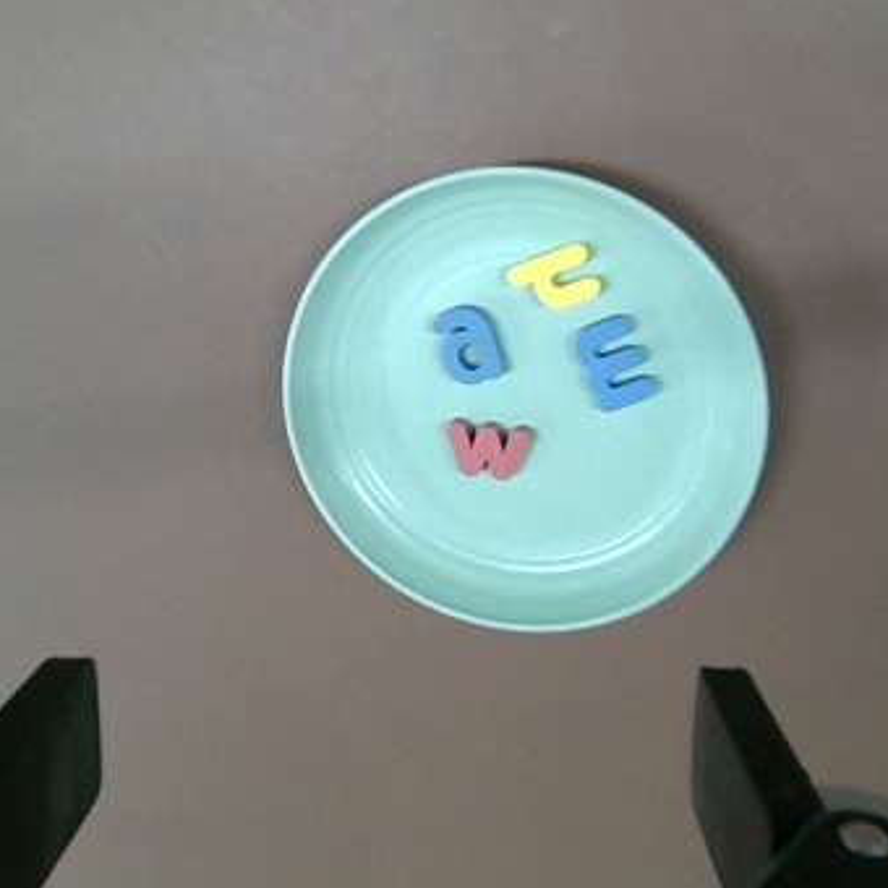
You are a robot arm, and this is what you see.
What is the depth gap between the gripper fingertips and the green plate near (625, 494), along the approach direction only? I need it in inches. No need to be exact. Digits only.
Answer: 10
Do I correct left or right to get aligned with the green plate?
Answer: right
